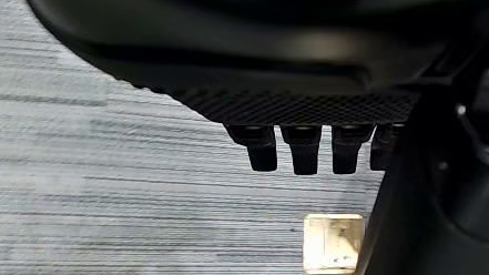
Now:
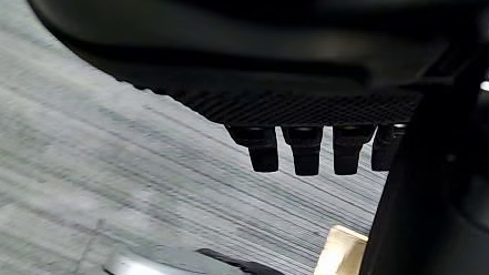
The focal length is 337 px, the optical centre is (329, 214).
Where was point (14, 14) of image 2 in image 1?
out of view
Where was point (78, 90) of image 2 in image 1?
[5, 189]
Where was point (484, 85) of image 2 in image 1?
on the gripper
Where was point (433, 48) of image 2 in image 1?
on the gripper
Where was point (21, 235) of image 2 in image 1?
out of view
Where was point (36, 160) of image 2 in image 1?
out of view
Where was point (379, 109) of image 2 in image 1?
on the gripper
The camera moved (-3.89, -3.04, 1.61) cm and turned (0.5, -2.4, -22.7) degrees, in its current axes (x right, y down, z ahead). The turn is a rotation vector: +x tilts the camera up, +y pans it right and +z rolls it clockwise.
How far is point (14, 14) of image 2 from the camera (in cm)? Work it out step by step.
Match in image 1: out of view, so can't triangulate
Depth by eye ≈ 55.6 cm
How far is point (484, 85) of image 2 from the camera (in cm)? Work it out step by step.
Match in image 1: it moves with the camera, so can't triangulate
Depth by eye ≈ 4.6 cm
